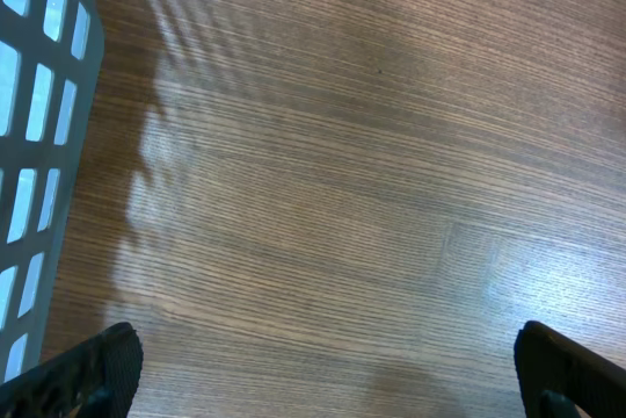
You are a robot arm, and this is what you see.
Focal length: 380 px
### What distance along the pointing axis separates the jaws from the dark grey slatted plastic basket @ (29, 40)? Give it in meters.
0.074 m

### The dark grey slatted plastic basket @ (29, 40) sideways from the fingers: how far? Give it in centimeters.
10.7 cm to the left

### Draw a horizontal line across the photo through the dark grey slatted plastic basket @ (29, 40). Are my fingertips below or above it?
below

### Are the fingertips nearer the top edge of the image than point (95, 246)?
no

